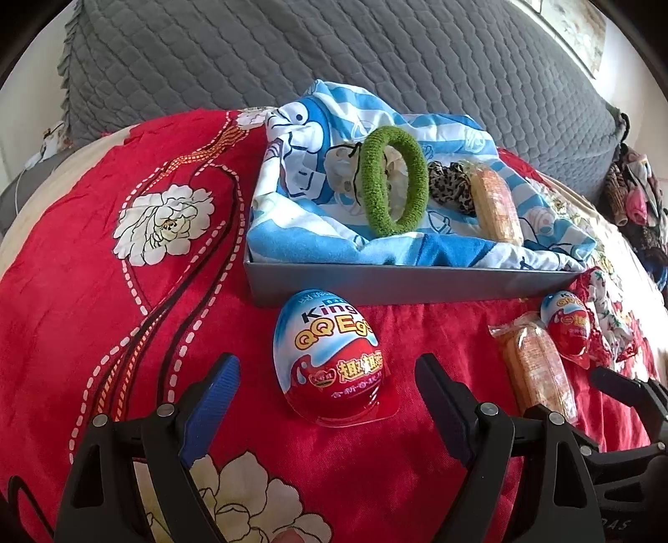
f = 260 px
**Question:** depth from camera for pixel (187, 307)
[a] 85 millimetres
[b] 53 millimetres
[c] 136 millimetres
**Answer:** [c]

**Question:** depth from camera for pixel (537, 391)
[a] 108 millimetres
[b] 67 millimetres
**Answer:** [a]

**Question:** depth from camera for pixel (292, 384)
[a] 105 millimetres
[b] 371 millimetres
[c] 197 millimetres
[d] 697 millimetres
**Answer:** [a]

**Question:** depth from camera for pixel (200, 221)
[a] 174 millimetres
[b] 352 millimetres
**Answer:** [a]

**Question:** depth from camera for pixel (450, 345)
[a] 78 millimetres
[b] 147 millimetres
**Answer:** [b]

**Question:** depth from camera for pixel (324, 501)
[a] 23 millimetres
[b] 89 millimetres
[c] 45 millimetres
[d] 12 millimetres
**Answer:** [b]

